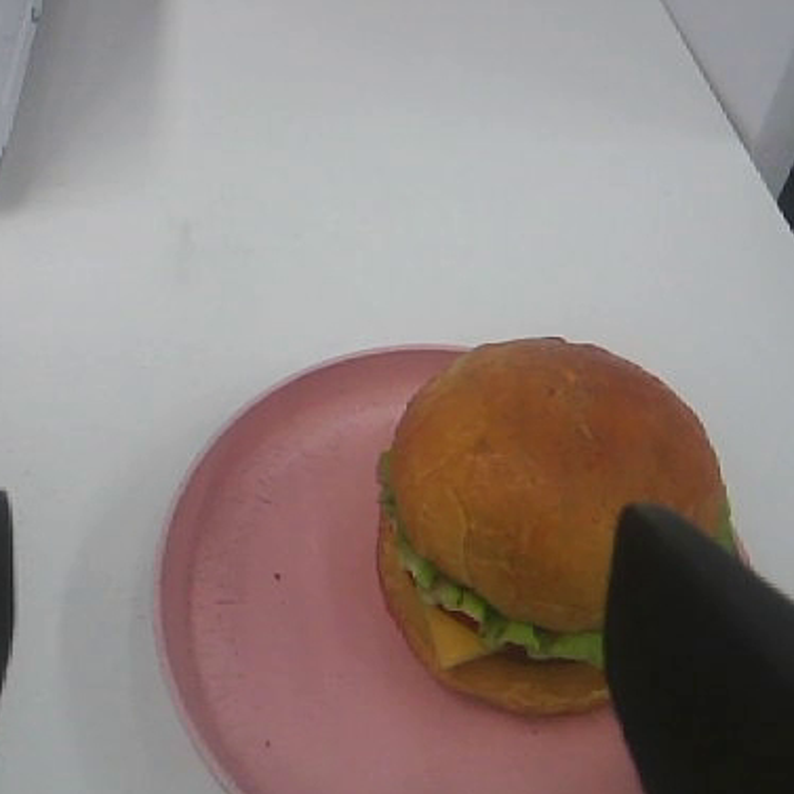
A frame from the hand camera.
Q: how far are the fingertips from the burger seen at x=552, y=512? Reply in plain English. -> Around 7.6 in to the burger seen at x=552, y=512.
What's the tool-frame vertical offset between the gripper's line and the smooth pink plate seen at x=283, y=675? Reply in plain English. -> Approximately 6.9 in down.
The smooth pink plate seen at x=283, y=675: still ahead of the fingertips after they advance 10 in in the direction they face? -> nope
